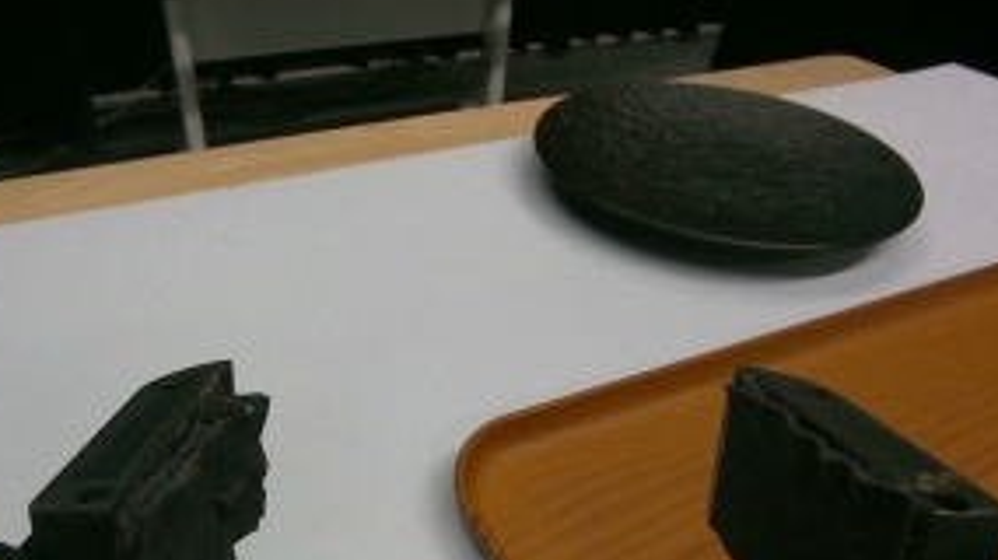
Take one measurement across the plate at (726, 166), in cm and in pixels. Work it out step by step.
Actual span ≈ 20.6 cm
Edge pixels: (535, 126), (918, 211)
Span in the image = √((918 - 535)² + (211 - 126)²) = 392 px
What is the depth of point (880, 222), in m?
0.39
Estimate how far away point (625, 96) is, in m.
0.49
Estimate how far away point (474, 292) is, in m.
0.36
